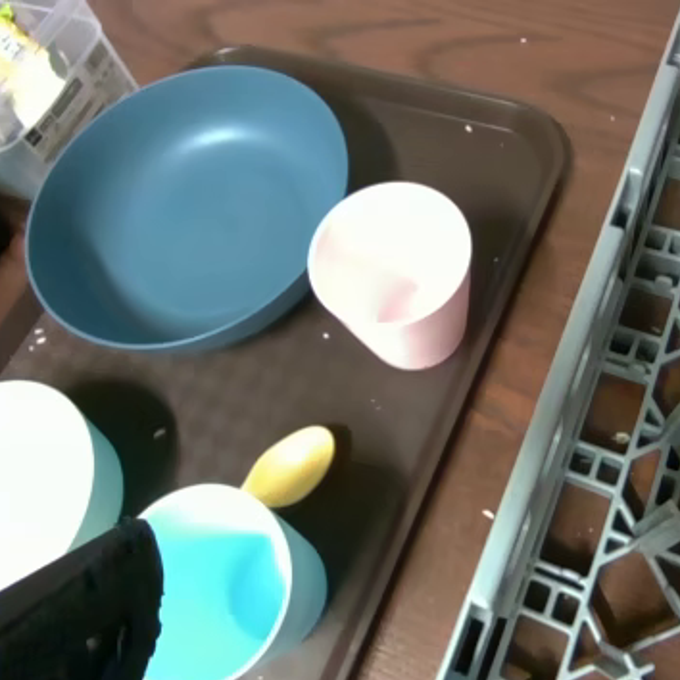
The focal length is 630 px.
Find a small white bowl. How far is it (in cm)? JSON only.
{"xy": [10, 450], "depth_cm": 34.8}
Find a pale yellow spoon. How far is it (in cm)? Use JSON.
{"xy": [289, 471], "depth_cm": 32.6}
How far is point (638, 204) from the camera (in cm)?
28.6
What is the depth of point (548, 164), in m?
0.393
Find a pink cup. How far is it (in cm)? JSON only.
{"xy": [390, 250], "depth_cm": 32.5}
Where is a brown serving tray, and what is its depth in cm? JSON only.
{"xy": [475, 145], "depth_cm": 41.0}
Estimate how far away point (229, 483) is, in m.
0.339
